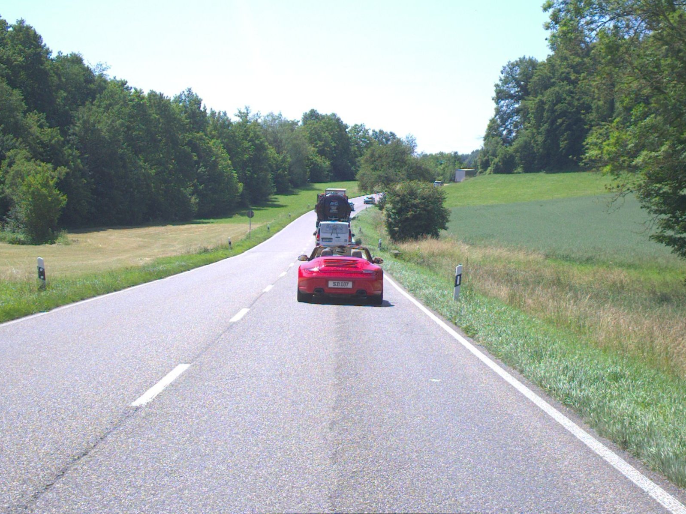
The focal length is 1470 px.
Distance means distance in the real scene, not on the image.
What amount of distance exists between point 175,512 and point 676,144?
184 ft

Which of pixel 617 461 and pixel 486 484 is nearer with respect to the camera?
pixel 486 484

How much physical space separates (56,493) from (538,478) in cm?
300

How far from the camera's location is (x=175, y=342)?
1989 cm

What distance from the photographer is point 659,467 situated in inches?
384

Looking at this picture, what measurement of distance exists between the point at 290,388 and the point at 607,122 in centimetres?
5254

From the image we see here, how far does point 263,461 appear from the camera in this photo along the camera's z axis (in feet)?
32.0

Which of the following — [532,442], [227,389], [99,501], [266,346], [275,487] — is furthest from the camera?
[266,346]

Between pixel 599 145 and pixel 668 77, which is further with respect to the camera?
pixel 599 145

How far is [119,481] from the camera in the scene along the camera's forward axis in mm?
8942

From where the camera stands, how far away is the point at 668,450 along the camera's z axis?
389 inches

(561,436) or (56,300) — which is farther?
(56,300)

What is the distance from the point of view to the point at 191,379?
49.6 feet

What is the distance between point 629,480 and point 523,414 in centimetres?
355

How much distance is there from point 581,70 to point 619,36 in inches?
133

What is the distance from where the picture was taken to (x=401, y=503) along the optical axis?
8.34 meters

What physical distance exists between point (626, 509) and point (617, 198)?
57.2 m

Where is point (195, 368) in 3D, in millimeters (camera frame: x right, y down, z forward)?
(-1637, 1231, 16305)

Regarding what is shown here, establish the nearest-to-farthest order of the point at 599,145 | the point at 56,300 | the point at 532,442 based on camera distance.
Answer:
the point at 532,442, the point at 56,300, the point at 599,145

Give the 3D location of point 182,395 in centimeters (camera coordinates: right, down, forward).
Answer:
(-148, 127, 1360)

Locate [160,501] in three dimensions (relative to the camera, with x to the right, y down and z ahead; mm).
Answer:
(-1033, 1377, 8349)

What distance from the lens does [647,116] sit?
195 feet

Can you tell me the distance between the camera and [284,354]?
18526mm
